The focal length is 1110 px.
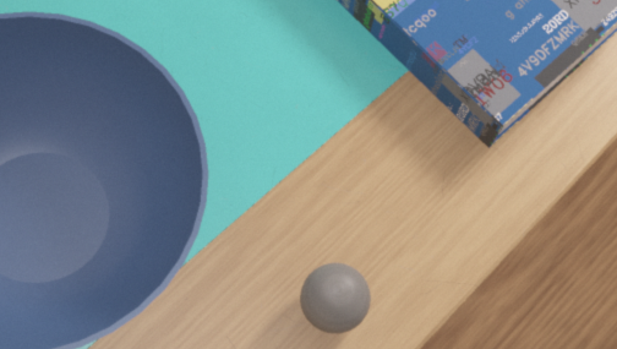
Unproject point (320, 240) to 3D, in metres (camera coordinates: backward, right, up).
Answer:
(-0.614, 0.006, -0.036)

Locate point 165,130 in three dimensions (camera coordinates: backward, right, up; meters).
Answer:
(-0.589, -0.075, 0.023)

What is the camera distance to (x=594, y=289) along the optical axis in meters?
1.501

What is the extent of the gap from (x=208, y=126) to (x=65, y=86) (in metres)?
0.082

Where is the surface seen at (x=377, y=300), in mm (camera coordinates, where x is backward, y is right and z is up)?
(-605, 38, -69)

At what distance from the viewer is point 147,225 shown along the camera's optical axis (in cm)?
59.2

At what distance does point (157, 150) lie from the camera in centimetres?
59.6

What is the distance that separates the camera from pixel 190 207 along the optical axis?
56.4 centimetres

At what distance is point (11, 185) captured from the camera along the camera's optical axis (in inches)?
23.83

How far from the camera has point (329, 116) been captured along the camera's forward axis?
0.640 m

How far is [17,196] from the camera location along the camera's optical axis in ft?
1.979

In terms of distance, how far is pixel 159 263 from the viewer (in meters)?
0.566

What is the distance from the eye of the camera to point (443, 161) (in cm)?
63.8
